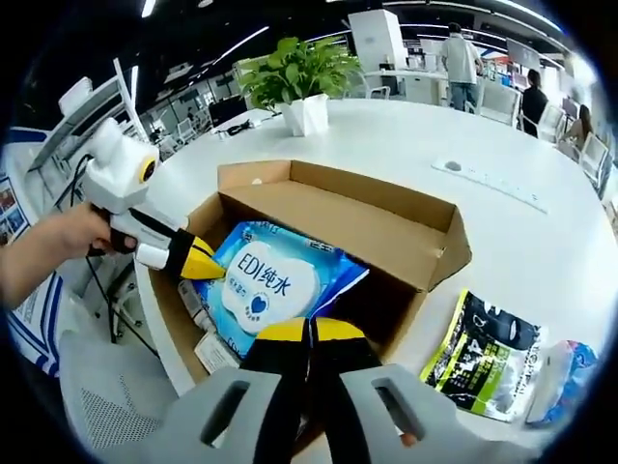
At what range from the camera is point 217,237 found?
0.991 feet

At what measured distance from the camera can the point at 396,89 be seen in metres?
3.472

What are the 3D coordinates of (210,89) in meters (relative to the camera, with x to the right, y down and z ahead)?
(-3.148, -4.434, 4.797)

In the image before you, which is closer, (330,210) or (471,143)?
(330,210)

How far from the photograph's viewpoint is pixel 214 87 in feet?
15.861

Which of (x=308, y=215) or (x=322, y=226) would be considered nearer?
(x=322, y=226)

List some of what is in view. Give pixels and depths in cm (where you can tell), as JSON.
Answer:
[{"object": "open shoe box", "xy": [425, 225], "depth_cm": 23.9}, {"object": "worktop", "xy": [541, 222]}]

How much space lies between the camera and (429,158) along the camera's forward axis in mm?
376

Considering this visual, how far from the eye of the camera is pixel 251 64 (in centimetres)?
44.4

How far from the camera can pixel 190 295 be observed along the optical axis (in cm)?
23.0

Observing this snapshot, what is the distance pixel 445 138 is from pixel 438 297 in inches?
18.30

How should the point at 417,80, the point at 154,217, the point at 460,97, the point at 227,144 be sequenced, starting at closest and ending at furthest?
the point at 154,217 < the point at 227,144 < the point at 460,97 < the point at 417,80

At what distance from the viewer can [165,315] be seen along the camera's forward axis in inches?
5.94

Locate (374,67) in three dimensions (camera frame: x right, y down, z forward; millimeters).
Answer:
(1652, -4150, 3818)

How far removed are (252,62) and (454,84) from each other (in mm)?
2530

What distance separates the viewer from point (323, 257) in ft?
0.491

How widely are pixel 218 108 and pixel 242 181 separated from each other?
2.757 metres

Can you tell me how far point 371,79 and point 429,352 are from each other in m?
4.337
